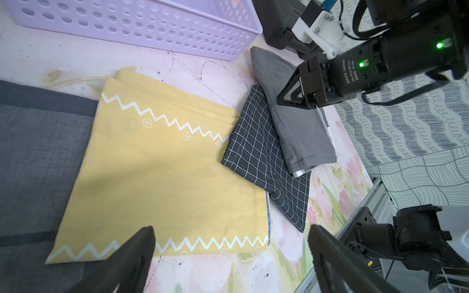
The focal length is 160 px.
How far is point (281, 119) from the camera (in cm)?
32.8
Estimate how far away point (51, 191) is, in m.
0.148
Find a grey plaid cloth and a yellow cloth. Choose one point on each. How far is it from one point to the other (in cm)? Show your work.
Grey plaid cloth: at (253, 157), depth ~ 26.8 cm
Yellow cloth: at (154, 176), depth ~ 19.1 cm
Offset in the image plane ~ 12.6 cm
Depth offset = 26.8 - 19.1 = 7.7 cm
Straight-line distance = sqrt(offset in the image plane**2 + depth offset**2) = sqrt(12.6**2 + 7.7**2) = 14.8 cm
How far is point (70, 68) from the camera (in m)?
0.197
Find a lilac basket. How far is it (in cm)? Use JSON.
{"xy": [202, 27], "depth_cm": 25.6}
